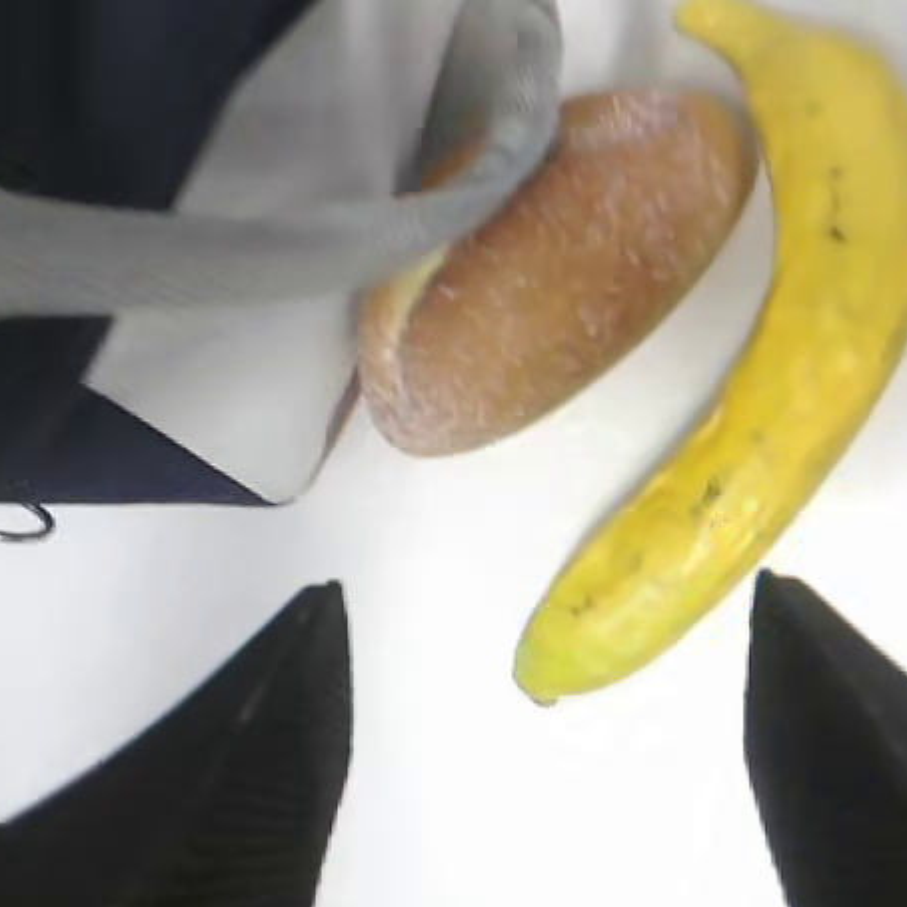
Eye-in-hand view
teleop check: sideways distance from claw to the banana?
A) 3 cm to the left
B) 3 cm to the right
B
How far is it, along the gripper's heading, from the fingertips to the banana?
A) 20 cm
B) 11 cm
C) 6 cm
D) 36 cm
B
